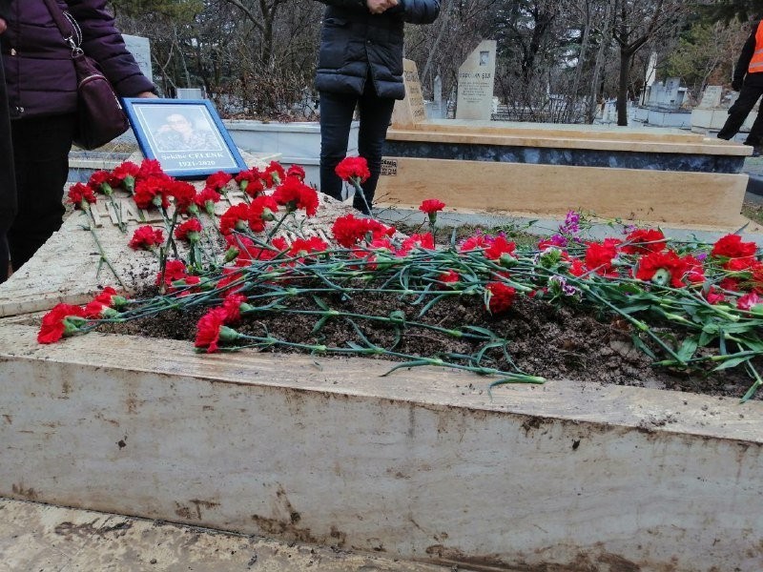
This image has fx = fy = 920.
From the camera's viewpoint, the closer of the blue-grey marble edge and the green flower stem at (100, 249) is the green flower stem.
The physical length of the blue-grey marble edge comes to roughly 1.8 m.
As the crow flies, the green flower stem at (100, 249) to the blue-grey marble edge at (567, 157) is 2.7 m.
